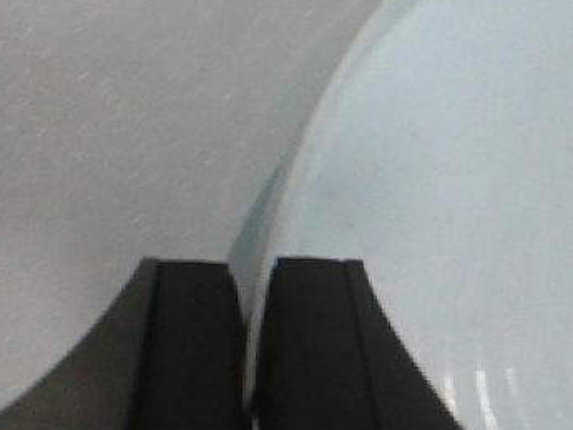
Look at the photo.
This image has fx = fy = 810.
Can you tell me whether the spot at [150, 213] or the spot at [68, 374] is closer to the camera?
spot at [68, 374]
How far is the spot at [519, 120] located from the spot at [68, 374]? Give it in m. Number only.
0.103
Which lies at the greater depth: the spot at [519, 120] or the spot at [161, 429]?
spot at [519, 120]
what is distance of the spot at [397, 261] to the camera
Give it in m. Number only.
0.153
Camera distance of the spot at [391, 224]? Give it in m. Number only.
0.151
